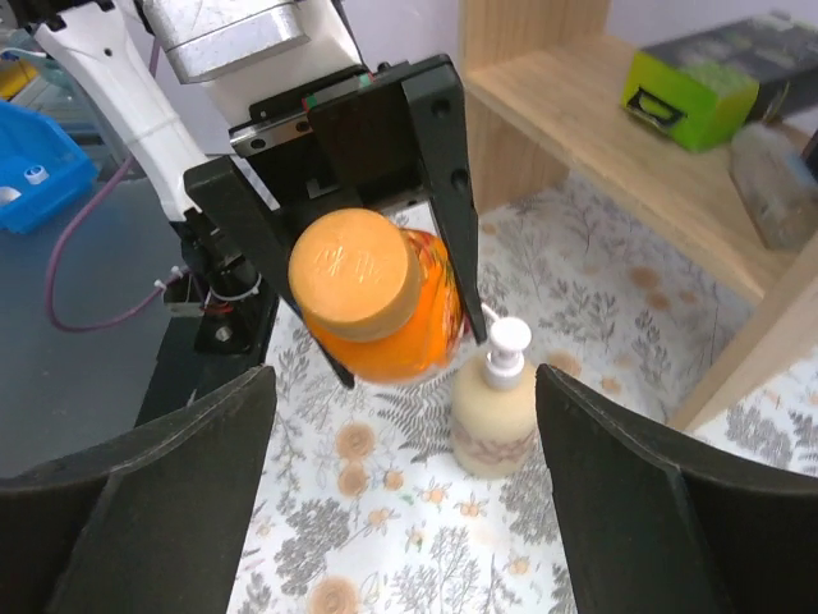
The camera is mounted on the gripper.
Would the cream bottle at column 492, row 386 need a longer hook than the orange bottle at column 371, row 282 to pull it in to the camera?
yes

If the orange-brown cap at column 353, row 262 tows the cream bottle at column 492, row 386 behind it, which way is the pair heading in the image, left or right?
left

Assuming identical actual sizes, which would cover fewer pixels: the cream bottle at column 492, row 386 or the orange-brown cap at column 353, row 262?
the cream bottle

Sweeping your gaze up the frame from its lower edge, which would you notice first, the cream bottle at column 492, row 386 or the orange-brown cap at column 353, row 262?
the cream bottle

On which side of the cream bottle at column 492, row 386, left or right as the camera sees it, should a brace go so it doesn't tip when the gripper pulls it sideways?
left

